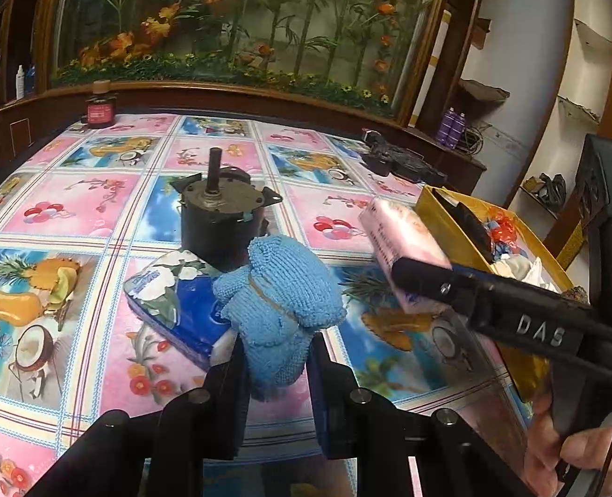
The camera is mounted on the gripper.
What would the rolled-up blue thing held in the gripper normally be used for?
It looks like a cloth, normally used for wiping or drying things.
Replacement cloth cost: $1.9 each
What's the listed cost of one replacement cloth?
One replacement cloth is listed at $1.9.
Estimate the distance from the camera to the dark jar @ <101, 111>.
361 millimetres
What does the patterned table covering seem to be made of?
It looks like printed plastic or vinyl.
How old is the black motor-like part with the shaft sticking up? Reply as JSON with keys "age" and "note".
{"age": null, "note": "can't tell the age from a photo"}
